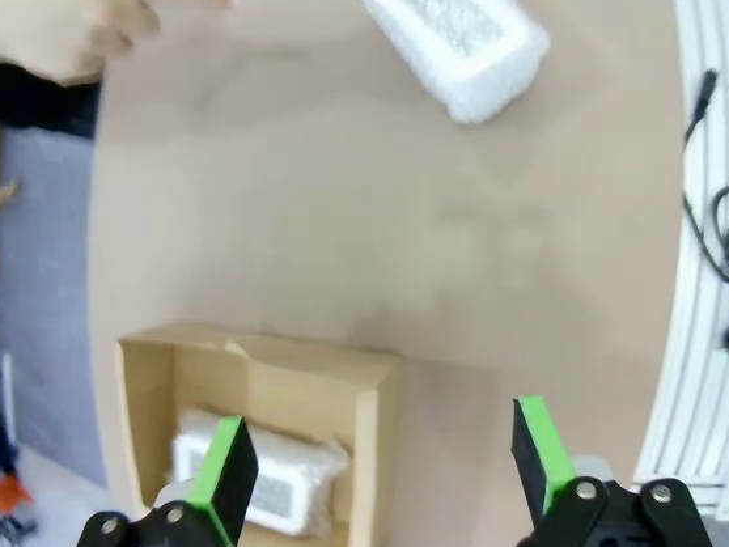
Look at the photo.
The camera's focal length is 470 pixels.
Q1. The spot at pixel (7, 304) and the spot at pixel (691, 186): which of them is farther from the lens?
a) the spot at pixel (7, 304) b) the spot at pixel (691, 186)
A1. a)

Q2. Compute the depth of the spot at pixel (66, 478) in camera coordinates.
a) 75.1 inches b) 125.1 inches
A2. a)

Q3. the spot at pixel (219, 353) or the spot at pixel (549, 107) nearer to camera
a) the spot at pixel (219, 353) b) the spot at pixel (549, 107)
A3. b)

Q4. Need depth of the spot at pixel (15, 1) from the camera.
a) 7.8 inches b) 13.1 inches
A4. a)

Q5. Could you work out the distance between the spot at pixel (66, 478) and the spot at pixel (219, 353)?
a) 86.9 inches b) 307.6 inches c) 163.5 inches d) 578.7 inches
A5. a)

Q6. At what distance from the camera does the spot at pixel (302, 444) appear?
a) 16.4 inches b) 8.5 inches c) 4.4 inches d) 31.6 inches
A6. a)

